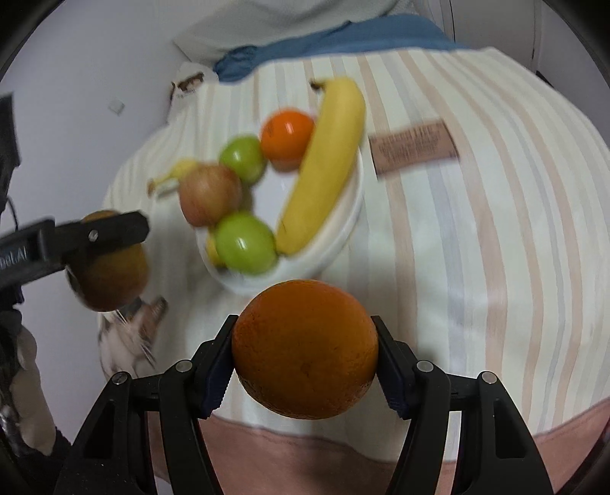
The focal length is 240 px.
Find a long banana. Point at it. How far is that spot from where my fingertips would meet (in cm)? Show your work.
Where the fingertips would meet: pixel (305, 322), depth ≈ 12.9 cm
Long banana: pixel (324, 164), depth ≈ 17.4 cm
Forward = object depth − fingertip depth = 17.4 − 12.9 = 4.5 cm
Right of the fingertips ≈ 1.5 cm
Down from the fingertips ≈ -10.9 cm
Distance = √(forward² + right² + down²) = √(4.5² + 1.5² + (-10.9)²) = 11.9 cm
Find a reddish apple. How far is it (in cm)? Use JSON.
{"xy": [210, 194], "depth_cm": 18.8}
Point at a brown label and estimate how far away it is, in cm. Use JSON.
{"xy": [414, 147], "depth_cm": 16.2}
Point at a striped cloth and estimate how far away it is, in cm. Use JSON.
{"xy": [477, 229], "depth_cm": 12.7}
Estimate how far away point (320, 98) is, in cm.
23.8
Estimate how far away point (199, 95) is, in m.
0.277
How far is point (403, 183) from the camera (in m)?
0.164
